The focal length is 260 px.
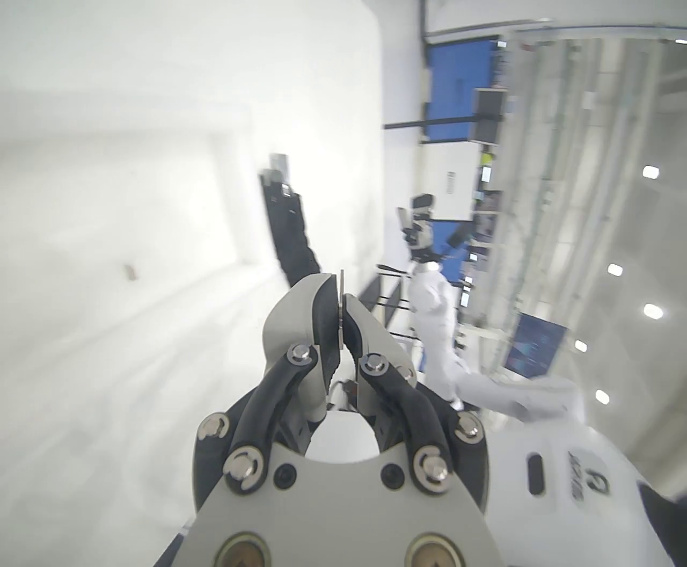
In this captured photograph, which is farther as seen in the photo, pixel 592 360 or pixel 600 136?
pixel 592 360

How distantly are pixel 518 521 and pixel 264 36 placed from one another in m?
0.700

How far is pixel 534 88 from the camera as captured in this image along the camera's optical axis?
3.436m

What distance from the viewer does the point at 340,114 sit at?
466mm

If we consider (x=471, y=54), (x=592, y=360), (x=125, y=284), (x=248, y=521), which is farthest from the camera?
(x=592, y=360)

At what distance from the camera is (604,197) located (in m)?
3.461

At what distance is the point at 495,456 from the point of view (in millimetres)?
426

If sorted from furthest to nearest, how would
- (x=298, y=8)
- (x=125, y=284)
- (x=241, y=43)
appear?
1. (x=298, y=8)
2. (x=241, y=43)
3. (x=125, y=284)

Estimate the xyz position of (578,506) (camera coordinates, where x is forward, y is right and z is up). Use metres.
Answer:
(0.301, 0.326, -0.288)

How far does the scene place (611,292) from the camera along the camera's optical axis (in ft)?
11.745

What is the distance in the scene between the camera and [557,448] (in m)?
0.385

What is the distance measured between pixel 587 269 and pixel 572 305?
2.202 ft

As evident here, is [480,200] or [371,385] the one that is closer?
[371,385]

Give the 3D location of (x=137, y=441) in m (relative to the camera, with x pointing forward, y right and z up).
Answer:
(0.216, -0.174, -0.134)

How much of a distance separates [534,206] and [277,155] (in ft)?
16.969

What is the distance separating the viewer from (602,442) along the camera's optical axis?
380 mm

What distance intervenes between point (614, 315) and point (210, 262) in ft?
17.612

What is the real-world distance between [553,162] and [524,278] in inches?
76.68

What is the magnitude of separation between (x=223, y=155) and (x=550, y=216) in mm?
5329

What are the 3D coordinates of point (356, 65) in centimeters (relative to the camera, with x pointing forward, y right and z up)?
(49.1, 4.3, 44.6)

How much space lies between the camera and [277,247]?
35.2 cm

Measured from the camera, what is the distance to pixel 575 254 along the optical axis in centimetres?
399.4

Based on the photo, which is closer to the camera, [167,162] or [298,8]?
[167,162]
